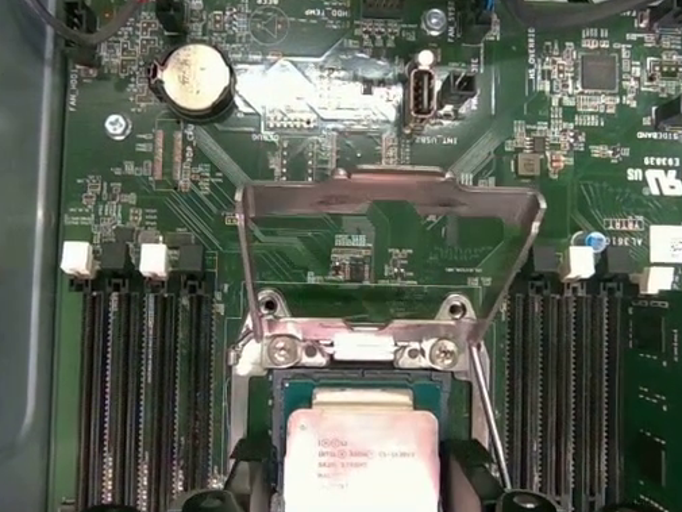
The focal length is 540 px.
<question>What distance separates the open socket at (304,388) from the cpu at (363,464)?</question>
<answer>2.7 cm</answer>
<question>Give the 3D distance separating the point at (515,166) and the point at (532,156).</question>
<answer>0.6 cm</answer>
<question>Depth estimate for the point at (515,166), please.</question>
<answer>16.4 cm</answer>
<question>What distance separates the cpu at (363,464) from the camera?</question>
<answer>15.0 cm</answer>
<question>Camera distance of the open socket at (304,388)?</question>
<answer>15.3 cm</answer>
<question>Determine the distance from the point at (515,77) to the point at (137,354).</question>
<answer>14.2 cm</answer>
<question>How far does the point at (20,389) sit from the point at (589,457)?</question>
<answer>16.4 cm</answer>
